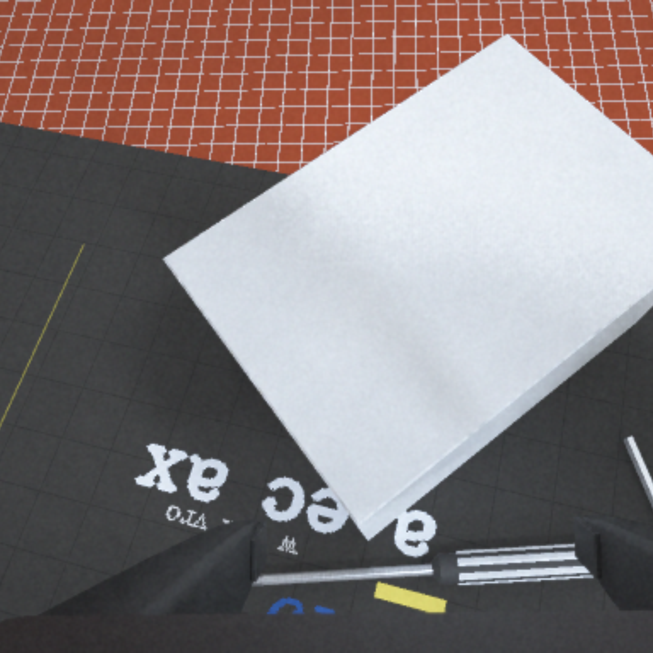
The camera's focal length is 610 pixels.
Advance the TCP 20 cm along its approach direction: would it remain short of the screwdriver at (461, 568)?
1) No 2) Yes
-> 1
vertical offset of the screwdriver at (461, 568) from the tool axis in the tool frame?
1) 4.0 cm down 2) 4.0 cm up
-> 1
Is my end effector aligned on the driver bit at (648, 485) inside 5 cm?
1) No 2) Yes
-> 1
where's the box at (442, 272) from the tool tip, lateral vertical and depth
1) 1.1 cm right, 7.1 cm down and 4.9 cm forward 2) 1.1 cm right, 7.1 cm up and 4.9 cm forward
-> 2
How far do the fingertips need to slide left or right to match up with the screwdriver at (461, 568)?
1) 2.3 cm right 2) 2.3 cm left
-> 1
